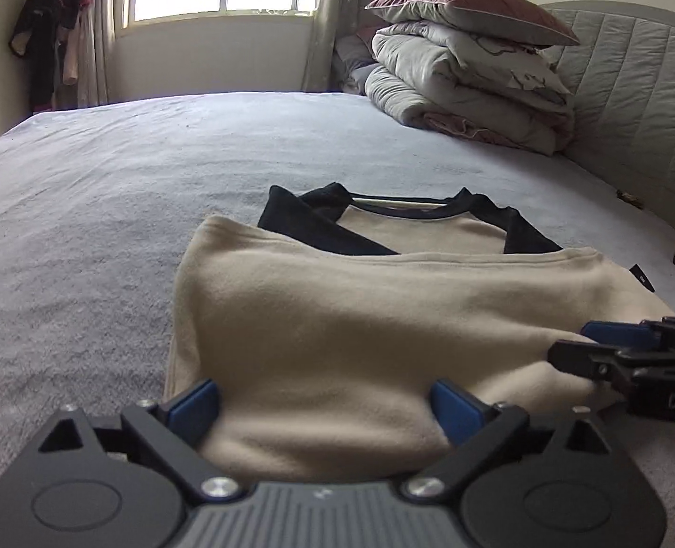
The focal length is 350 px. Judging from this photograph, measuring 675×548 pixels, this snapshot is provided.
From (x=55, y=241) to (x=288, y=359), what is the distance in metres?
0.264

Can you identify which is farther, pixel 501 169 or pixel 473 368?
pixel 501 169

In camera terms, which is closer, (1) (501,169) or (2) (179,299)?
(2) (179,299)

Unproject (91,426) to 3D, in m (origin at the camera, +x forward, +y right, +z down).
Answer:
(0.071, -0.066, 0.040)

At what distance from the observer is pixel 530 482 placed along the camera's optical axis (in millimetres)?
53

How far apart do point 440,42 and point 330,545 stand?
38.70 inches

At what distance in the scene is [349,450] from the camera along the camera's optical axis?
0.111 meters

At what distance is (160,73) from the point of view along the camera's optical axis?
189.5 centimetres

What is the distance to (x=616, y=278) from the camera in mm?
252

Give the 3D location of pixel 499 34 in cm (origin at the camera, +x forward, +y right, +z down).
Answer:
(66.4, 41.1, -61.2)

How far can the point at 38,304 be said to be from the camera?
0.578 feet

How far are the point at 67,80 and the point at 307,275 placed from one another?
8.075 feet

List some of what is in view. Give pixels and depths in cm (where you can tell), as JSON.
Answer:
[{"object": "padded headboard", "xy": [647, 111]}, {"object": "beige shirt", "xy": [374, 318], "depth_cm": 15.2}, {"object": "grey bed", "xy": [138, 182], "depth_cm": 36.1}, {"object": "pillow", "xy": [474, 13]}]

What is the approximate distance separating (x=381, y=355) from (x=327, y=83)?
2.369m

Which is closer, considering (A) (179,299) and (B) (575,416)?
(B) (575,416)

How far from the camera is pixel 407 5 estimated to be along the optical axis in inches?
31.91

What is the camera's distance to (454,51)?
67.7cm

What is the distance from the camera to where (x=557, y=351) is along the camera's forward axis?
0.509 ft
